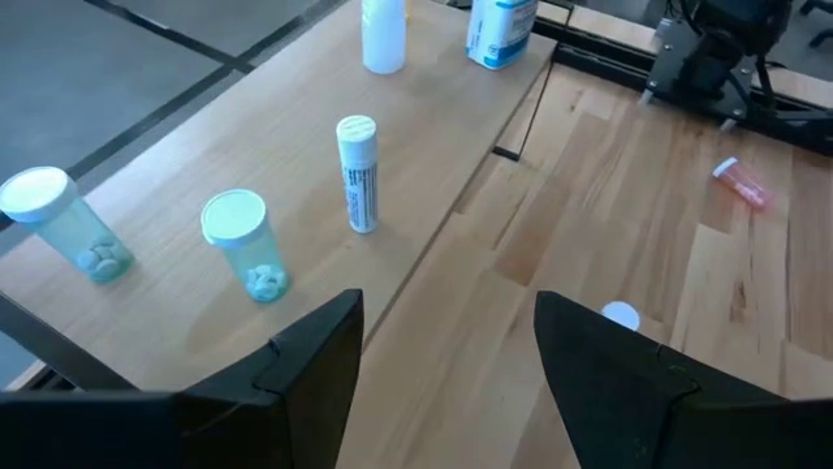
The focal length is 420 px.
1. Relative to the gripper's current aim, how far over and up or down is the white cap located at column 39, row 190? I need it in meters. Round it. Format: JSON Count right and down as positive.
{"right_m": -0.17, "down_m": -0.01}
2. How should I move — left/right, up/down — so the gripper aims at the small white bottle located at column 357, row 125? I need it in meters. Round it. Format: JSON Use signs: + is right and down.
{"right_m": -0.04, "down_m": -0.04}
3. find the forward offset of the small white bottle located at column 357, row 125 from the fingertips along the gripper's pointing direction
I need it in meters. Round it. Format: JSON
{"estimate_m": 0.10}
